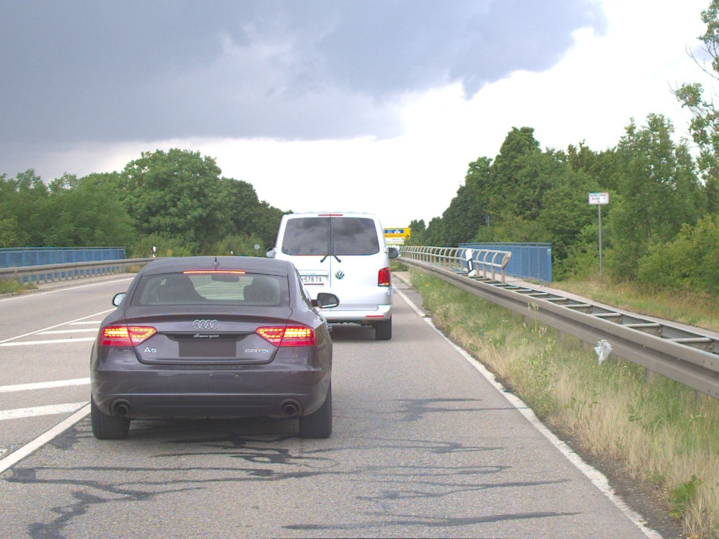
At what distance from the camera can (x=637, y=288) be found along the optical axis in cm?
3926

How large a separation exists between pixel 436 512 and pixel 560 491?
41.1 inches

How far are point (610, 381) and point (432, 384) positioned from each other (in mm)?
3056

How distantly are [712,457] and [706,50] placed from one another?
65.0 feet

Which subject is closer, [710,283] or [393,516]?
[393,516]

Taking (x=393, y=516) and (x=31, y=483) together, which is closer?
(x=393, y=516)

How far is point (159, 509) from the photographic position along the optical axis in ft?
29.0

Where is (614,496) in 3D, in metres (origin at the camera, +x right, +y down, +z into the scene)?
(1.54, 1.37, 9.34)

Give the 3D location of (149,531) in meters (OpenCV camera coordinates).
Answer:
(-1.10, 1.37, 8.13)

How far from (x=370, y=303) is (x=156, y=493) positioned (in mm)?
13410

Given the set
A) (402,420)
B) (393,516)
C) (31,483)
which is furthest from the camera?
(402,420)

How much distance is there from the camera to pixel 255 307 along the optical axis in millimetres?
11044

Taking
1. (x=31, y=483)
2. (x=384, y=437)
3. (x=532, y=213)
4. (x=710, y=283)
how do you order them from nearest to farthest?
(x=31, y=483) → (x=384, y=437) → (x=710, y=283) → (x=532, y=213)

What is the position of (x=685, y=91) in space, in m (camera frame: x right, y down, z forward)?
(5.94, -3.22, 27.99)

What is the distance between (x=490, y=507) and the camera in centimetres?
890

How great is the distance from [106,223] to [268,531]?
68807 millimetres

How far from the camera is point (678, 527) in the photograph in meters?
8.20

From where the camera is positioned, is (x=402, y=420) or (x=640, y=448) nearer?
(x=640, y=448)

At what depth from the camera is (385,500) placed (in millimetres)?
9236

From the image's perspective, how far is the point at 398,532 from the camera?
805 cm

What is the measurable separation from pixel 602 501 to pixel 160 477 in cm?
286

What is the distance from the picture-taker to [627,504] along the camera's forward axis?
9.05 metres

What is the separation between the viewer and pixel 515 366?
56.6 ft
